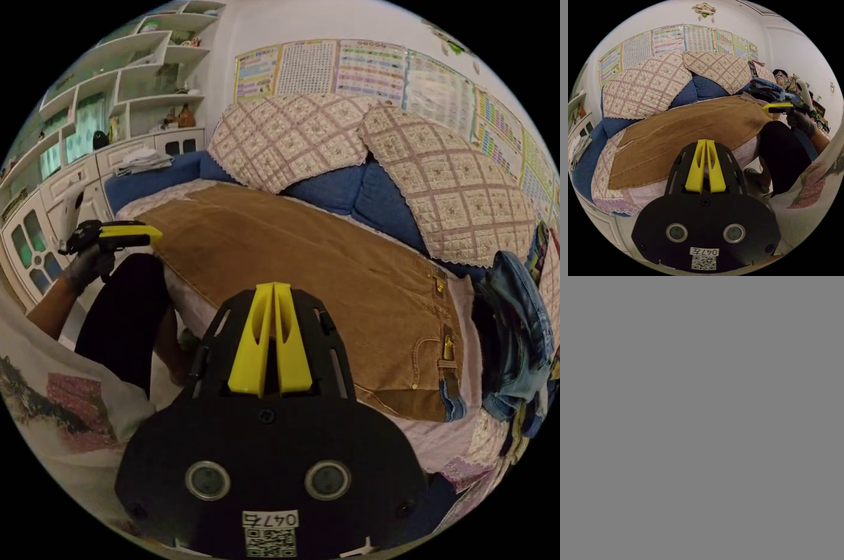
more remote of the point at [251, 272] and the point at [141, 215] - the point at [141, 215]
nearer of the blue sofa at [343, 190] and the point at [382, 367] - the point at [382, 367]
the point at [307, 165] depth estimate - 71 centimetres
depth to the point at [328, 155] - 66 centimetres
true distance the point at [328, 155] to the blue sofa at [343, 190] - 18 centimetres
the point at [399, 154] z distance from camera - 52 centimetres
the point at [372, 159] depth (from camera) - 62 centimetres
